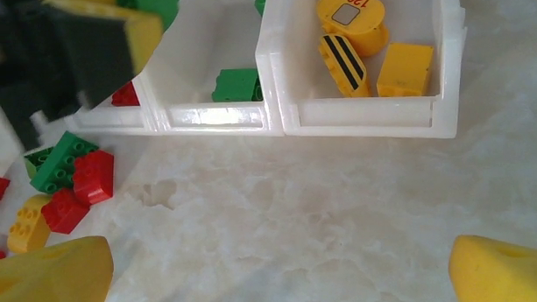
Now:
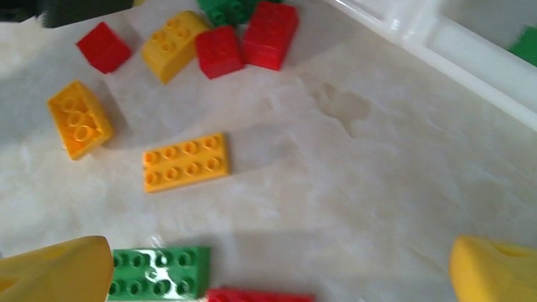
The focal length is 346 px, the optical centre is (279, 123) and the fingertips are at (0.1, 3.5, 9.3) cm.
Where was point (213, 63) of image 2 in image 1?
[59, 221]
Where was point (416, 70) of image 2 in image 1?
[193, 140]
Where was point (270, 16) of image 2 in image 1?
[84, 165]
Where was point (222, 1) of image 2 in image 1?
[47, 175]
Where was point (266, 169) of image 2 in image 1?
[128, 271]
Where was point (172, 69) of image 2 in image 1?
[36, 245]
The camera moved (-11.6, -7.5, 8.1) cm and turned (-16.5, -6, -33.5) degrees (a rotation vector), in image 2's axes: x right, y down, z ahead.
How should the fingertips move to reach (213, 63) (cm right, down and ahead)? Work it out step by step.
In image 1: (59, 221)
Lens distortion: small
Corrected for the turn = (59, 221) rotated by (16.5, 6, 33.5) degrees = (114, 2)
Disparity in x = 114 - 213 = -99 px
Pixels from centre = 114 - 279 = -165 px
Depth = (focal length * move right - pixels from centre * move ahead) / disparity = (346 * (-11.6) - (-165) * 8.1) / (-99) = (-4013.6 - (-1336.5)) / (-99) = -2677.1 / (-99) = 27.0 cm
Right of the camera = (x - centre x) * depth / focal length = (213 - 279) * 27.0 / 346 = -5.2 cm
Down from the camera = (y - centre y) * depth / focal length = (63 - 123) * 27.0 / 346 = -4.7 cm
From the fingertips = (right, down, depth) - fingertips = (-5.2, -4.7, 27.0) - (0.1, 3.5, 9.3) = (-5.3, -8.2, 17.7) cm
Would closing now pinch that exact spot? no
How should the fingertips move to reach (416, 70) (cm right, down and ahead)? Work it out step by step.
In image 1: (193, 140)
Lens distortion: small
Corrected for the turn = (193, 140) rotated by (16.5, 6, 33.5) degrees = (260, 3)
Disparity in x = 260 - 416 = -156 px
Pixels from centre = 260 - 279 = -19 px
Depth = (focal length * move right - pixels from centre * move ahead) / disparity = (346 * (-11.6) - (-19) * 8.1) / (-156) = (-4013.6 - (-153.9)) / (-156) = -3859.7 / (-156) = 24.7 cm
Right of the camera = (x - centre x) * depth / focal length = (416 - 279) * 24.7 / 346 = 9.8 cm
Down from the camera = (y - centre y) * depth / focal length = (70 - 123) * 24.7 / 346 = -3.8 cm
From the fingertips = (right, down, depth) - fingertips = (9.8, -3.8, 24.7) - (0.1, 3.5, 9.3) = (9.7, -7.3, 15.4) cm
Would closing now pinch that exact spot? no
